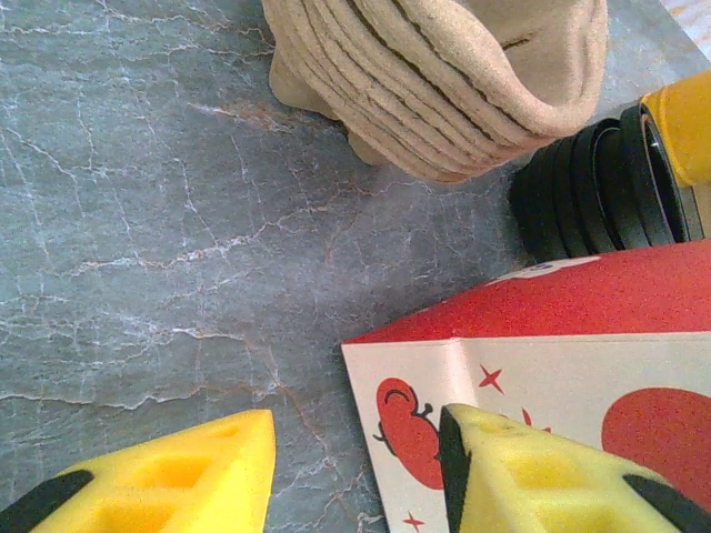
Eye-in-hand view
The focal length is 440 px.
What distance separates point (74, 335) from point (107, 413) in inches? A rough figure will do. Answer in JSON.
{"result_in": 1}
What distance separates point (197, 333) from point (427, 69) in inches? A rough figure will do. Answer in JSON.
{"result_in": 4}
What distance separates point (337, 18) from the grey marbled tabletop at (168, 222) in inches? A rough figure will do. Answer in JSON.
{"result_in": 3}
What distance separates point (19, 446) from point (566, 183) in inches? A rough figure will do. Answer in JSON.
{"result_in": 9}
